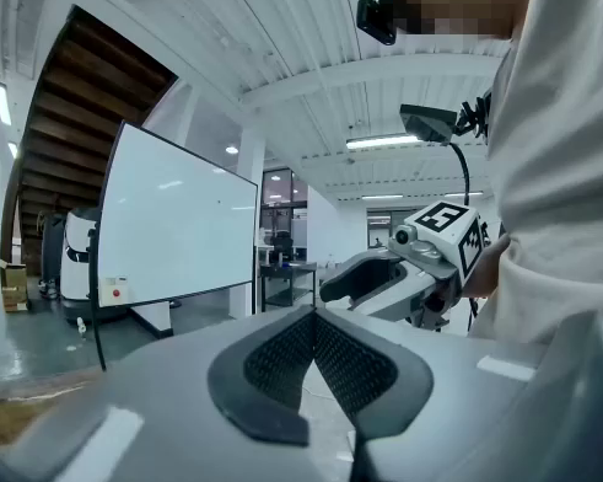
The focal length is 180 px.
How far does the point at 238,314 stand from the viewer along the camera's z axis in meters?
1.983

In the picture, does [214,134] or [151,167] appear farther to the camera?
[214,134]

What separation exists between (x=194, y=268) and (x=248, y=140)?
5.612ft

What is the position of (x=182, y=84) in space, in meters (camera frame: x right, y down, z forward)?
(-1.352, -1.669, 1.411)

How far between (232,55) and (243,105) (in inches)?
22.37

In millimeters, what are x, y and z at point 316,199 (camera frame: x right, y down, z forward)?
(414, -1163, 5115)

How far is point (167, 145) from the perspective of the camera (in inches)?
33.28

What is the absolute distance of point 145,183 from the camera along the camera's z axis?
768 millimetres

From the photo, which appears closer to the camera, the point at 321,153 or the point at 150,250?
the point at 150,250

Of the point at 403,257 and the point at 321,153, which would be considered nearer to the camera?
the point at 403,257

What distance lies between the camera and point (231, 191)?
4.510 feet

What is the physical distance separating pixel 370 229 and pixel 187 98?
4768 mm

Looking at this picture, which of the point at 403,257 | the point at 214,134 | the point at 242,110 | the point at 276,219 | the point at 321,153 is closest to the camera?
the point at 403,257

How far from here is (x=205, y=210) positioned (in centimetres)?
116.0

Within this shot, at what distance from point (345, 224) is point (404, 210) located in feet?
5.486

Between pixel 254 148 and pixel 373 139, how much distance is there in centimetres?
158.5

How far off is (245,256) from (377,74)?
2035 millimetres

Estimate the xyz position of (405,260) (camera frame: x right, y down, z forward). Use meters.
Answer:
(0.123, 0.025, 0.203)

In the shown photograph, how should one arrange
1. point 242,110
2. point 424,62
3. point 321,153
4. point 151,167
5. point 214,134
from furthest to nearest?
point 321,153, point 214,134, point 242,110, point 424,62, point 151,167

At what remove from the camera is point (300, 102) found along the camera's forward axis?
1917 millimetres

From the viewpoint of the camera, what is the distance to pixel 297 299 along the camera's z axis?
2.883 meters

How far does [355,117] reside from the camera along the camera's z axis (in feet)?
6.986

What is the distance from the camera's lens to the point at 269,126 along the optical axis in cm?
229.7
